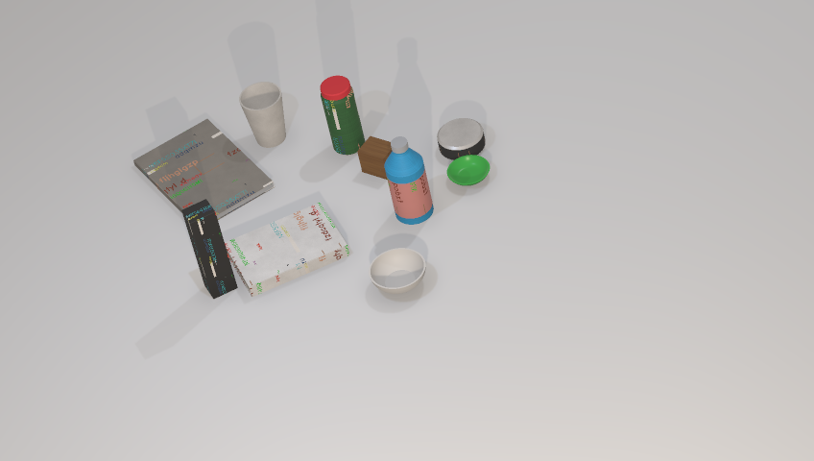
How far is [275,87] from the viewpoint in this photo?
5180mm

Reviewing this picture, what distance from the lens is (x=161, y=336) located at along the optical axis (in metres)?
4.904

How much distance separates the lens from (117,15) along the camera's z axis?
5574 millimetres

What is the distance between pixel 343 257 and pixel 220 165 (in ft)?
1.166

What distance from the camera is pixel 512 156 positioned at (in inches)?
200.30

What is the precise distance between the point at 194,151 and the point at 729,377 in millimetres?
1170

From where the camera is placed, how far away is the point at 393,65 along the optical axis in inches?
209.61

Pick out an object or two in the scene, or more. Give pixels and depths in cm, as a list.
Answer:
- block [374,157]: 507.1 cm
- book [286,249]: 497.3 cm

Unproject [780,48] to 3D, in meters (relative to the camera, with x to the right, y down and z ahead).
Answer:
(0.687, -0.334, 5.176)

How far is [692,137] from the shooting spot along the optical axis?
504.3 centimetres

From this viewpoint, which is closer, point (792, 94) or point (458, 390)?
point (458, 390)

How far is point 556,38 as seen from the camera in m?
5.301

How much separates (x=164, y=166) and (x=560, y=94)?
74.2cm

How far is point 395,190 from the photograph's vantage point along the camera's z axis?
4955mm

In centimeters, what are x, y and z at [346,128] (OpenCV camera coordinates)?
(-11.1, -18.5, 511.1)

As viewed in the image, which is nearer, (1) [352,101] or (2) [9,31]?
(1) [352,101]

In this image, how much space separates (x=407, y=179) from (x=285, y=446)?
553mm

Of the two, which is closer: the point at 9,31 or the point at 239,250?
the point at 239,250
